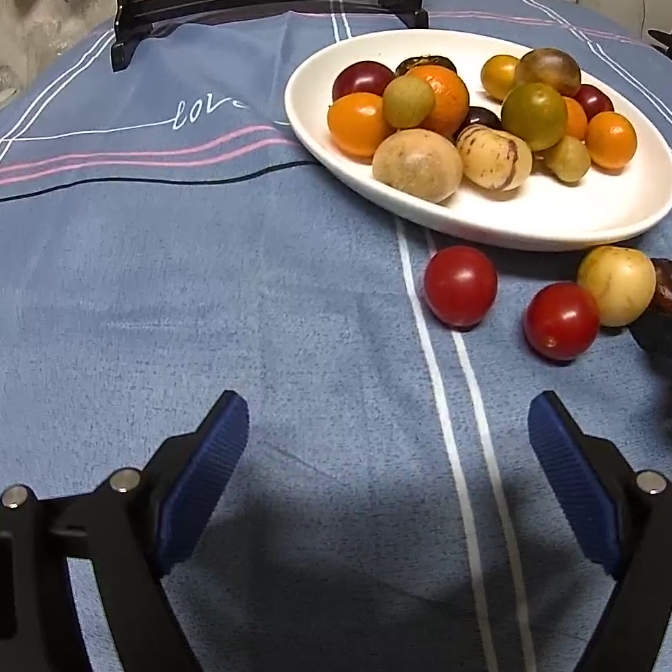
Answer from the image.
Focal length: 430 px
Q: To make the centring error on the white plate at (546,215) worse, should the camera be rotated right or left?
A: left
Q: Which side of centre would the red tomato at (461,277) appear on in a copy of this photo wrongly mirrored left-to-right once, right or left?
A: left
